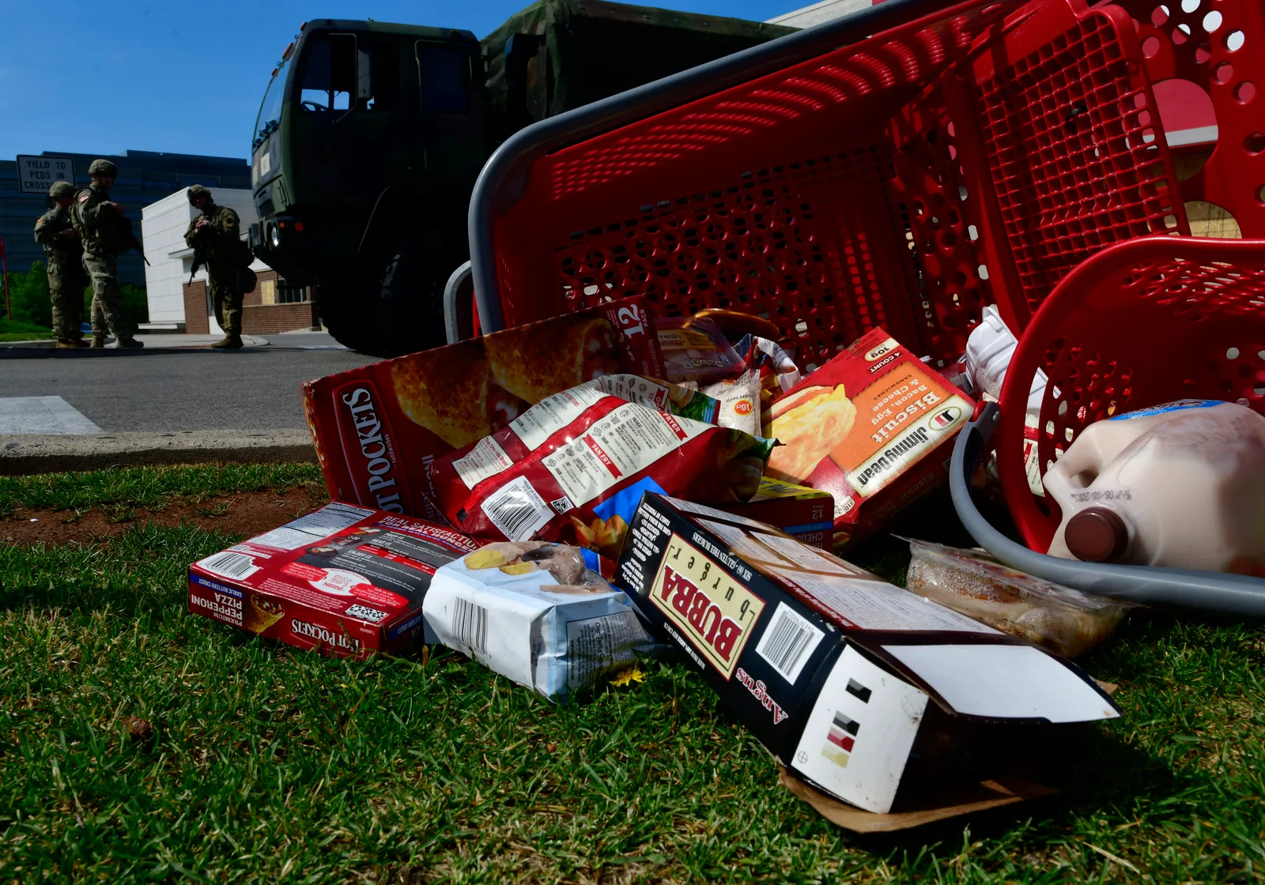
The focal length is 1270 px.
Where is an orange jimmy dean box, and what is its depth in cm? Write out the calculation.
Location: (868, 433)
Edge pixels: (800, 483), (939, 374)
Span in pixels = √((939 − 800)² + (483 − 374)²) = 177 px
True span ≈ 13.8 cm
Depth = focal length × true span / span in pixels = 1270 × 13.8 / 177 = 99.0 cm
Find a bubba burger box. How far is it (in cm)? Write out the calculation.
Location: (840, 657)
Edge pixels: (620, 558), (1110, 717)
Span in pixels = √((1110 − 620)² + (717 − 558)²) = 515 px
True span ≈ 25.3 cm
Depth = focal length × true span / span in pixels = 1270 × 25.3 / 515 = 62.4 cm
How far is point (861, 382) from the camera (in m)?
1.03
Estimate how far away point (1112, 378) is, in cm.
95.8
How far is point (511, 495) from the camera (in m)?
0.89
